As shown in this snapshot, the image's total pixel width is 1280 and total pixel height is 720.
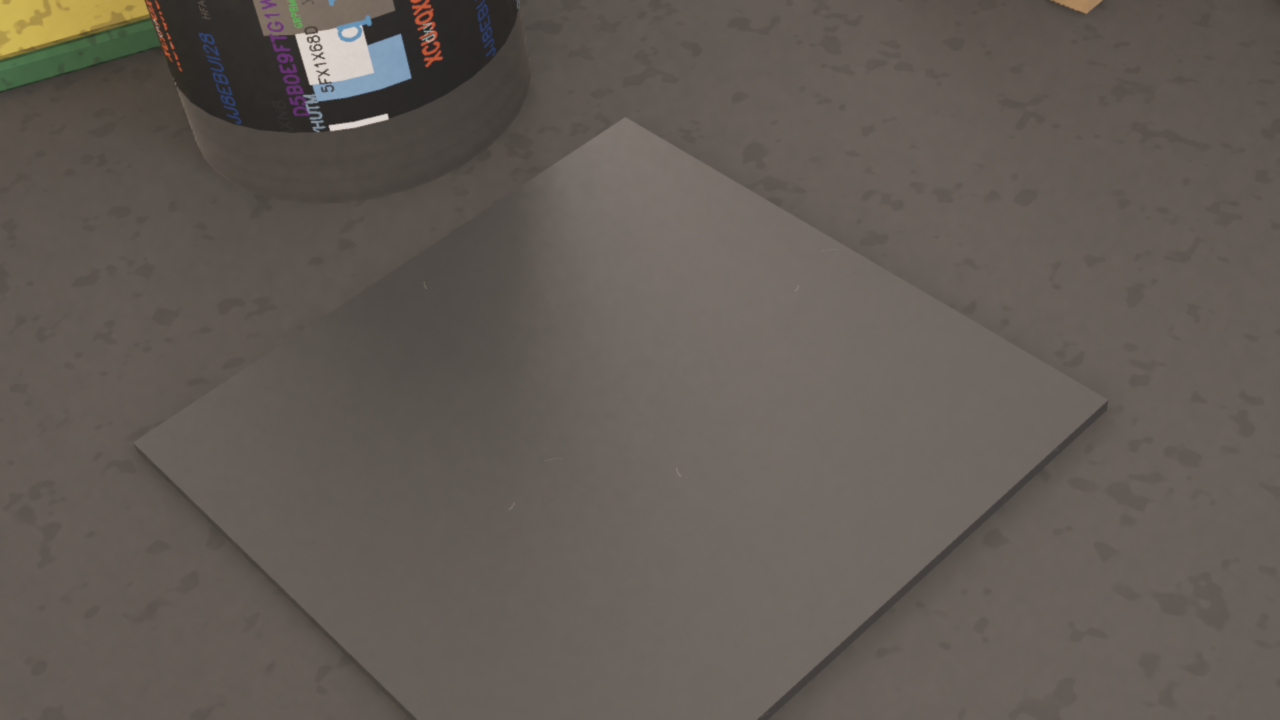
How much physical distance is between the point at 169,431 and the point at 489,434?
0.156 feet

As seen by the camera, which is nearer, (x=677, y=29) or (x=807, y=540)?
(x=807, y=540)

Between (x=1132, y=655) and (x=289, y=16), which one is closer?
(x=1132, y=655)

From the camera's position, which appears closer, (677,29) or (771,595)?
(771,595)

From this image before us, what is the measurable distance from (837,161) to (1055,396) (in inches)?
2.44

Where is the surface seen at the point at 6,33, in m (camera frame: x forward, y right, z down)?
(0.305, -0.114, -0.059)

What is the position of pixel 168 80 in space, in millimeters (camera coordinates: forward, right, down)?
(311, -86, -51)

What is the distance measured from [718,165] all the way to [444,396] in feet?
0.21

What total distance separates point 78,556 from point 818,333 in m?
0.11

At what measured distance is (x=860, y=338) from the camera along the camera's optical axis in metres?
0.24

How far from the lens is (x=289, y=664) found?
218 millimetres

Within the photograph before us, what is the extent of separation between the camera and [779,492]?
0.744 ft

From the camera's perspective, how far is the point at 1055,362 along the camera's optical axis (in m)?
0.24

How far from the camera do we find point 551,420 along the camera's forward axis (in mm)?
240

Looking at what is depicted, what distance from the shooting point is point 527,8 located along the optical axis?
0.32 m

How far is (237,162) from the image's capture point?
0.28m

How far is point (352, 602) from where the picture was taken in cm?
22.1

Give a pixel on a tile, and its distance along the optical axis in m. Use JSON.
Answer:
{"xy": [617, 450], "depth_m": 0.235}
